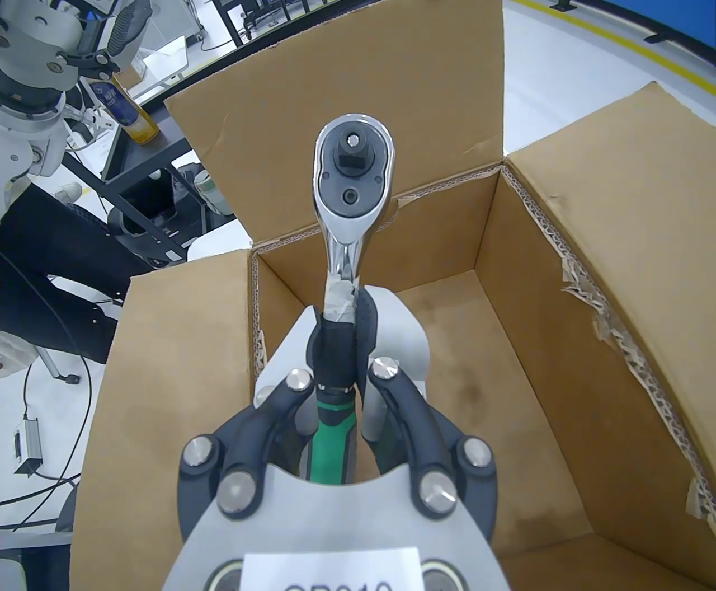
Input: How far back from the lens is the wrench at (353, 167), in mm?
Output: 104 millimeters
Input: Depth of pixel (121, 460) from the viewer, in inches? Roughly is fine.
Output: 7 inches
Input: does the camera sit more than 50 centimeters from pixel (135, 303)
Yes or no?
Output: no
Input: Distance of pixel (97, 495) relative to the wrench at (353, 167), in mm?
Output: 253 millimeters
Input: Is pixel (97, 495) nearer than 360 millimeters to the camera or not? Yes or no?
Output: yes
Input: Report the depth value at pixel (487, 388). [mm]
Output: 285 millimeters
